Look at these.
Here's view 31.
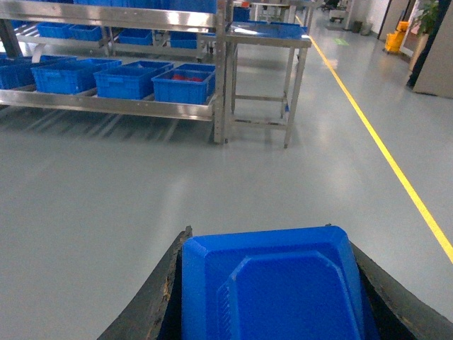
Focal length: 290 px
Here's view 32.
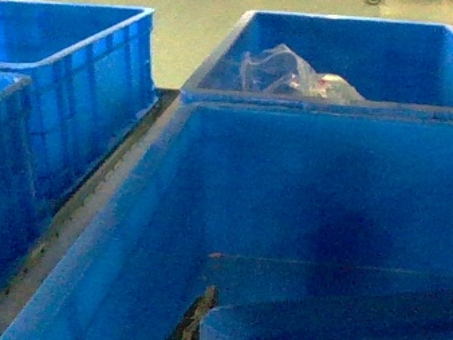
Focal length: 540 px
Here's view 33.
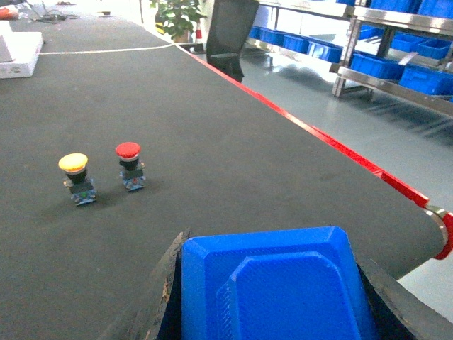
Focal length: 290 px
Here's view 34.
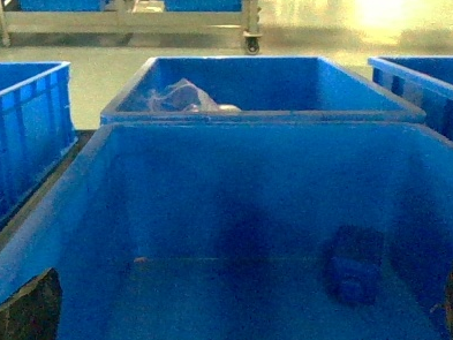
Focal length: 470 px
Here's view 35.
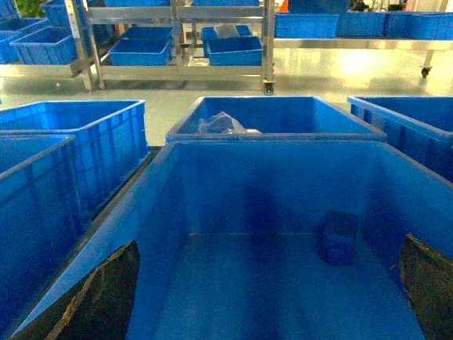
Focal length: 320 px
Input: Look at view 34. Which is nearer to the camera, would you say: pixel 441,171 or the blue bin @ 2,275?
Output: blue bin @ 2,275
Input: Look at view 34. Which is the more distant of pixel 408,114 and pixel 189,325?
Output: pixel 408,114
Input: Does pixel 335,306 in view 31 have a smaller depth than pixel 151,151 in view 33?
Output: yes
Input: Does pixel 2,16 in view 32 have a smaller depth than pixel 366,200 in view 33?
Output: no
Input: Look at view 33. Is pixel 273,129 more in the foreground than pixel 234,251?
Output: no
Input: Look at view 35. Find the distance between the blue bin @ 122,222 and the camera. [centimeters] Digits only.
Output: 25
